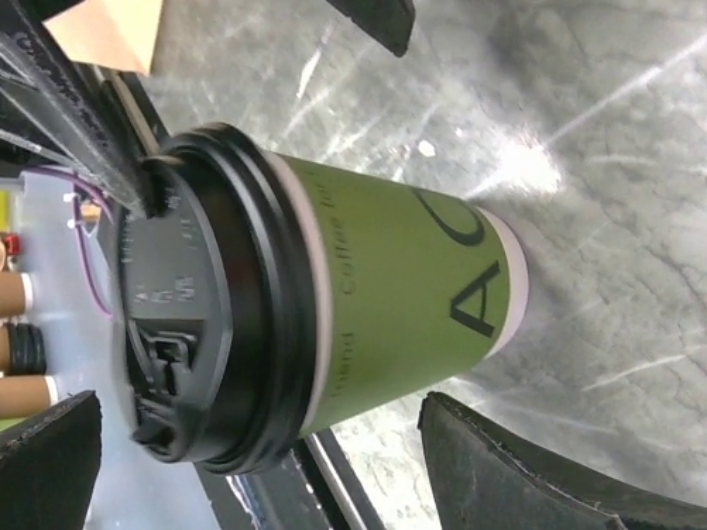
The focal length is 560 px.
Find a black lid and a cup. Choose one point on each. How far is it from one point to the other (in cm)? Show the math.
Black lid: pixel (212, 271), depth ≈ 11.8 cm
Cup: pixel (297, 295), depth ≈ 11.9 cm
Gap across the image ≈ 1.9 cm
Depth gap = 11.9 - 11.8 = 0.1 cm
Straight-line distance = sqrt(gap across the image^2 + depth gap^2) = sqrt(1.9^2 + 0.1^2) = 1.9 cm
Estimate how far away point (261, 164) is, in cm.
12.4
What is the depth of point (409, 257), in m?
0.144
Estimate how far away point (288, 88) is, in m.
0.282
